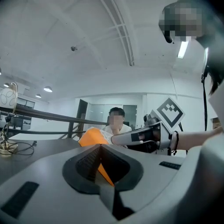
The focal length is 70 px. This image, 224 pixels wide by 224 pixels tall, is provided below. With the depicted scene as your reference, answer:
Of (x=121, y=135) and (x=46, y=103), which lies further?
(x=46, y=103)

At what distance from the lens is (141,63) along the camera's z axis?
2233mm

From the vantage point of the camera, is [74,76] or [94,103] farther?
[94,103]

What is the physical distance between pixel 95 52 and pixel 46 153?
3.006 metres

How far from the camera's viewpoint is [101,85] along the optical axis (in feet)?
8.654

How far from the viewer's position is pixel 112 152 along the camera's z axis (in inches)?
3.04

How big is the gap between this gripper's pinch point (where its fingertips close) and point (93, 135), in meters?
0.058

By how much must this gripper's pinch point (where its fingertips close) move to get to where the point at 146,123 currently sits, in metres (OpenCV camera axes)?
(0.113, -0.020, 0.079)

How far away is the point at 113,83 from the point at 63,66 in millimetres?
2698

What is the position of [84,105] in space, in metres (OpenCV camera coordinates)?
(-1.854, -0.469, 4.221)

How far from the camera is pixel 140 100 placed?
3.873m

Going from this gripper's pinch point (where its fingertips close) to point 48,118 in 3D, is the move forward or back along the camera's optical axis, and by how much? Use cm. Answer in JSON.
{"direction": "forward", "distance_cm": 40.8}

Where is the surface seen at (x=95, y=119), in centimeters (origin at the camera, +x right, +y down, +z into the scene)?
(-111.5, 53.0, 439.2)

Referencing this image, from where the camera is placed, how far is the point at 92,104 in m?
4.645

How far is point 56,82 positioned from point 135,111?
219.27 inches

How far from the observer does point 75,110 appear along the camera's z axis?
3561mm

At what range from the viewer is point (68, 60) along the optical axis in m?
2.086

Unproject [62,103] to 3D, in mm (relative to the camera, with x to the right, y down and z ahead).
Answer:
(-3502, -583, 3821)

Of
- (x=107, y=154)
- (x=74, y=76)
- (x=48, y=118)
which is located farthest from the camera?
(x=74, y=76)

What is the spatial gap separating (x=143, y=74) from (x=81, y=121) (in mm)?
2629

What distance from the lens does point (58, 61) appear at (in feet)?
6.399

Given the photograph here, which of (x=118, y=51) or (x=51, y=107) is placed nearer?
(x=118, y=51)

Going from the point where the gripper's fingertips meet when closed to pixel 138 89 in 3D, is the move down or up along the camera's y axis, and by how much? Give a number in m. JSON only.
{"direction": "up", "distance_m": 0.801}

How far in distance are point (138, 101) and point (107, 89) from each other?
224.0cm

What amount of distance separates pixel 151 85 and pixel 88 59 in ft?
8.821

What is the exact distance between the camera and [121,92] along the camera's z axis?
233.1cm

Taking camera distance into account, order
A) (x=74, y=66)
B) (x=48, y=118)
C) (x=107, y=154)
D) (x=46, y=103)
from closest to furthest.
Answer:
(x=107, y=154) < (x=48, y=118) < (x=74, y=66) < (x=46, y=103)
